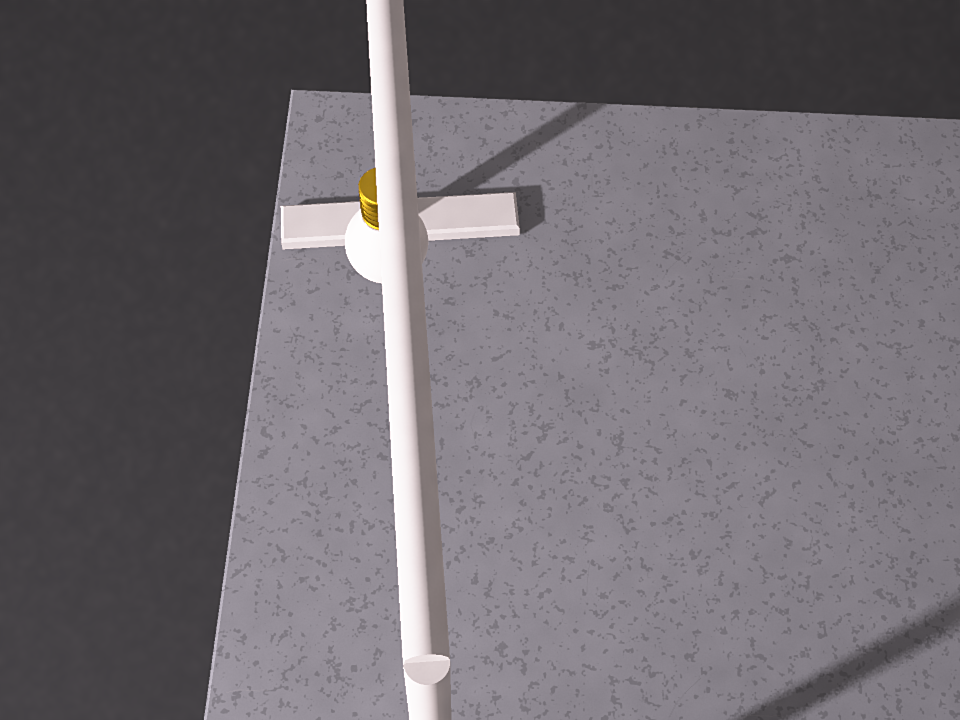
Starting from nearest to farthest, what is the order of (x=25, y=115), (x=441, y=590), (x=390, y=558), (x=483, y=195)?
(x=441, y=590)
(x=390, y=558)
(x=483, y=195)
(x=25, y=115)

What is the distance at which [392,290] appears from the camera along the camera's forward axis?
0.463 metres

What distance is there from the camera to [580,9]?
91.20 inches

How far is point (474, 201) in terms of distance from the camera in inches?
38.68

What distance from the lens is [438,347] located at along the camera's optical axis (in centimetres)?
94.1

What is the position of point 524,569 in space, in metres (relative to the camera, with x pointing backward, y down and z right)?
(-0.869, 0.126, 0.027)

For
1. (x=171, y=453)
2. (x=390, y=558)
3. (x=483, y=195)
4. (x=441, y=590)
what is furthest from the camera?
(x=171, y=453)

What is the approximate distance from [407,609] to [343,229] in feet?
1.915

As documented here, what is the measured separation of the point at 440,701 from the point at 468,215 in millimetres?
585

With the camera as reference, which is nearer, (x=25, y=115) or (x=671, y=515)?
(x=671, y=515)

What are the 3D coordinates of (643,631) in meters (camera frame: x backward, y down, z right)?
(-0.851, 0.160, 0.096)

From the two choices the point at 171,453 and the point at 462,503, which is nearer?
the point at 462,503

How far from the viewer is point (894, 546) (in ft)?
2.883

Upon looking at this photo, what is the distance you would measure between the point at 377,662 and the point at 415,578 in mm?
441

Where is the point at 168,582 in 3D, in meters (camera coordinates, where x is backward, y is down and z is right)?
(-1.847, 0.284, -0.398)

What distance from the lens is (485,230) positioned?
3.194ft

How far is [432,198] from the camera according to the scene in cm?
98.3

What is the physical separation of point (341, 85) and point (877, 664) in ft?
5.189

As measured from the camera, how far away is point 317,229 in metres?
0.970

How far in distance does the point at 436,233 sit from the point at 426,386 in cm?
53.2

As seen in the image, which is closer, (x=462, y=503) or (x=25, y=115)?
(x=462, y=503)

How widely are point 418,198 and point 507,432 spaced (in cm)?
18.1

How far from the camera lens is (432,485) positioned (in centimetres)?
43.2
